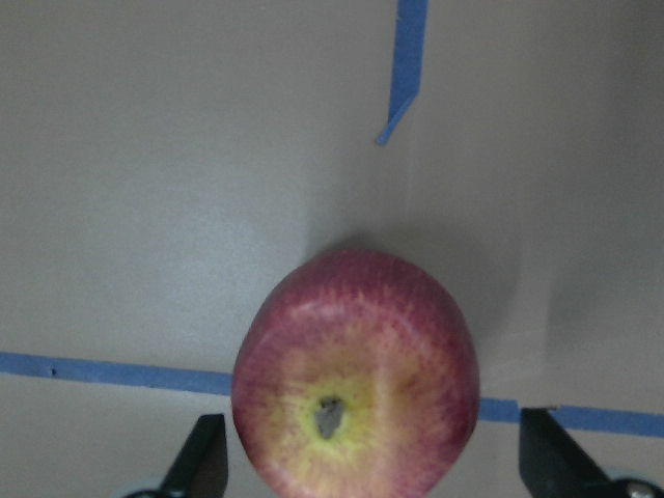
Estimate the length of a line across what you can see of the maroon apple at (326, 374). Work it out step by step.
Actual size: about 6.7 cm
Endpoints: (233, 374), (477, 374)
Size in the image = 477 - 233 = 244 px
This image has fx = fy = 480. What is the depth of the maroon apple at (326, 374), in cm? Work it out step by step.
Depth = focal length * actual size / size in the image = 480 * 6.7 / 244 = 13.2 cm
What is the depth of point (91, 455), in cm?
21.1
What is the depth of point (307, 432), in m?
0.124
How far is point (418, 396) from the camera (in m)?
0.121
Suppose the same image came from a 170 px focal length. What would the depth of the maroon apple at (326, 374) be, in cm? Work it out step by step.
Depth = focal length * actual size / size in the image = 170 * 6.7 / 244 = 4.7 cm
